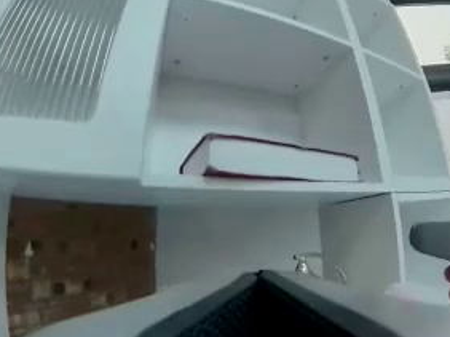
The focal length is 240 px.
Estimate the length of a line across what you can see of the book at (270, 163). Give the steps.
Actual size ~ 5.0 cm
Edges: (270, 180), (272, 142)
Apparent size = sqrt((272 - 270)**2 + (180 - 142)**2) = 38 px
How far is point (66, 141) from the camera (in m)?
0.215
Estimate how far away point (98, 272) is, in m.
0.654
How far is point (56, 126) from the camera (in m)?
0.215
